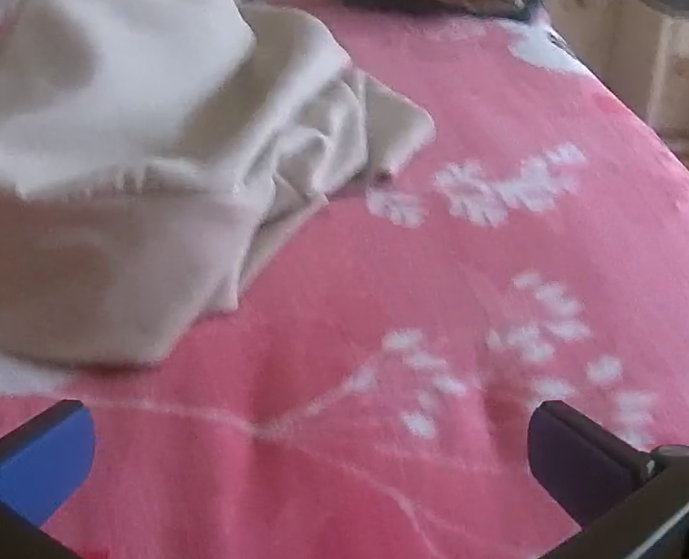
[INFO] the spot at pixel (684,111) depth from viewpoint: 156.9 centimetres
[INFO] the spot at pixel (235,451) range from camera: 29.0 centimetres
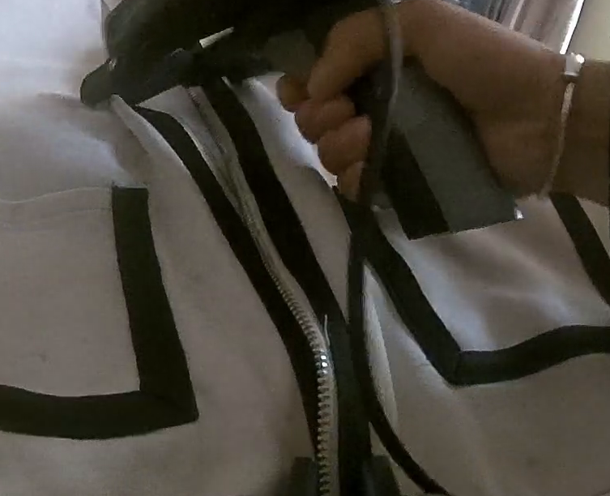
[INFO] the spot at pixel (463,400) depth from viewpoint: 18.9 centimetres
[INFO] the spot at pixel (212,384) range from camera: 17.2 centimetres
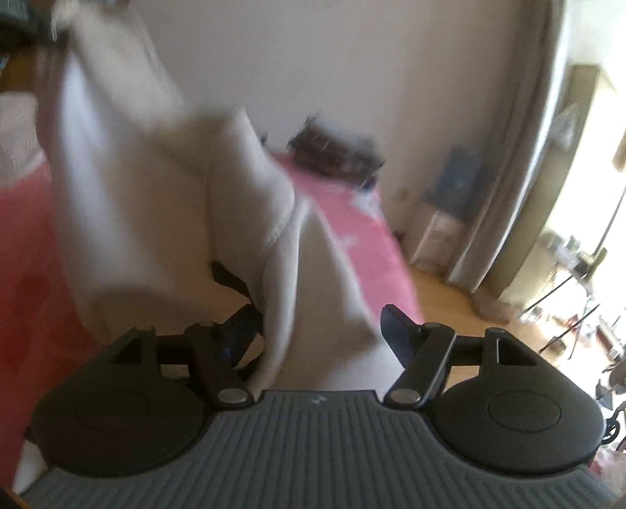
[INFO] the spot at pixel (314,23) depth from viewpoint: 130.5 centimetres
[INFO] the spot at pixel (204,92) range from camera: 153.8 centimetres
